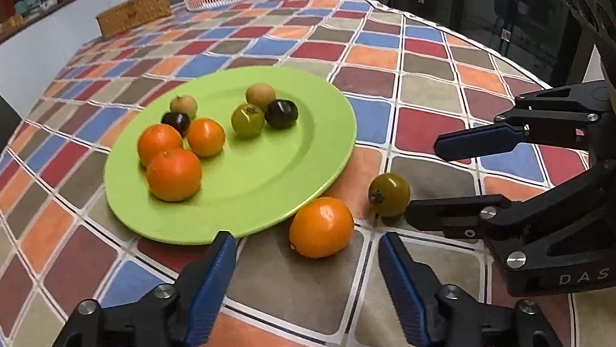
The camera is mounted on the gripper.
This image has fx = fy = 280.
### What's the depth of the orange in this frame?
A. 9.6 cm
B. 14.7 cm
B

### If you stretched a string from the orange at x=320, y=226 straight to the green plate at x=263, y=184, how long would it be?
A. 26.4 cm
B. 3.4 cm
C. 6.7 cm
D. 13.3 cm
C

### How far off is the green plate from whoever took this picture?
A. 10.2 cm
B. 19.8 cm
B

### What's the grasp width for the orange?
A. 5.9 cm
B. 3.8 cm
B

